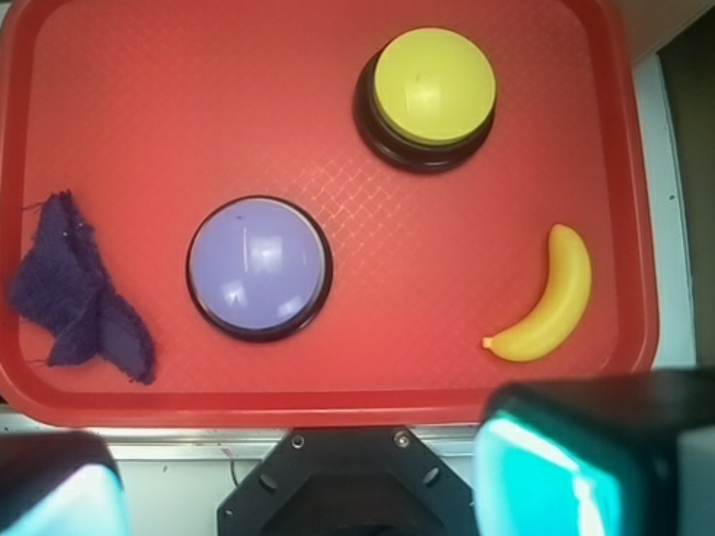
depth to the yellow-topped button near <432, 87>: 27.8 centimeters.
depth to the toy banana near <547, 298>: 30.1 centimeters.
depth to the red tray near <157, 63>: 29.9 centimeters.
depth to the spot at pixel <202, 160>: 29.5 centimeters.
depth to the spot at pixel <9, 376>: 25.5 centimeters.
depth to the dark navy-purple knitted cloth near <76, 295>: 25.9 centimeters.
